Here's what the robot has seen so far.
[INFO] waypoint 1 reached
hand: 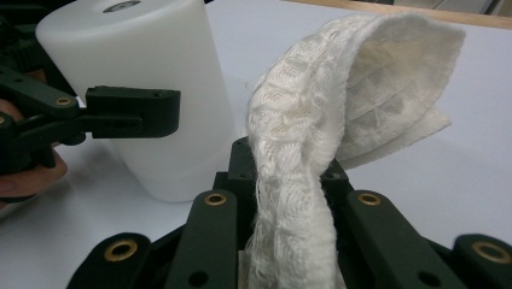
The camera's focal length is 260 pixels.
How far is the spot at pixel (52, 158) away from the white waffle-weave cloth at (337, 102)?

Estimated: 143 mm.

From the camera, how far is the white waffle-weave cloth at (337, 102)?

The depth is 77 mm.

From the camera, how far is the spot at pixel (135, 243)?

Roughly 57 mm.

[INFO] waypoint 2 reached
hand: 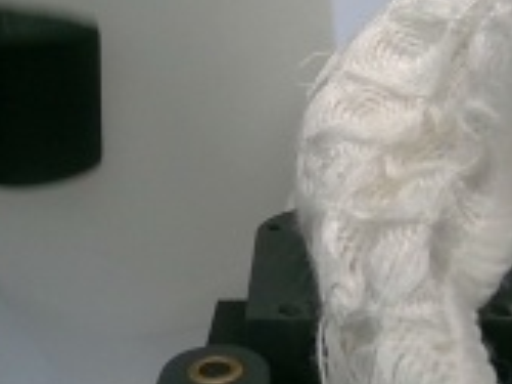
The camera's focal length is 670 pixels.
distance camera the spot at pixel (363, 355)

71 mm.

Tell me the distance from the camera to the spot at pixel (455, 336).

The camera is 66 mm from the spot at pixel (455, 336).

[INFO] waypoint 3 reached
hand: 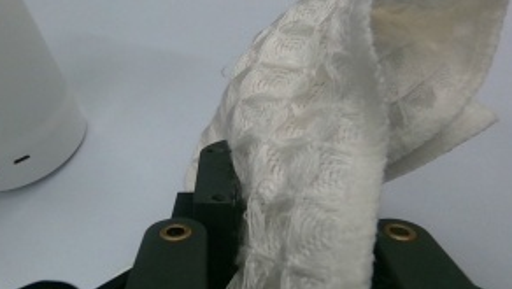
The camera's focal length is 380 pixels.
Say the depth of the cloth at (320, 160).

The depth is 69 mm.

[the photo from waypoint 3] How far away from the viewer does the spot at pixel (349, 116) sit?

It's roughly 70 mm from the lens.

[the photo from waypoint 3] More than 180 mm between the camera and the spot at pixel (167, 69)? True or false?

True

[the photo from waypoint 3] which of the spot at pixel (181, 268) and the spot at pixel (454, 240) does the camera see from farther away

Looks like the spot at pixel (454, 240).

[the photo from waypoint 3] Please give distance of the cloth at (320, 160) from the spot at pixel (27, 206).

About 209 mm.

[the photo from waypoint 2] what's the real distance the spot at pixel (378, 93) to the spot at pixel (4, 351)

roughly 160 mm

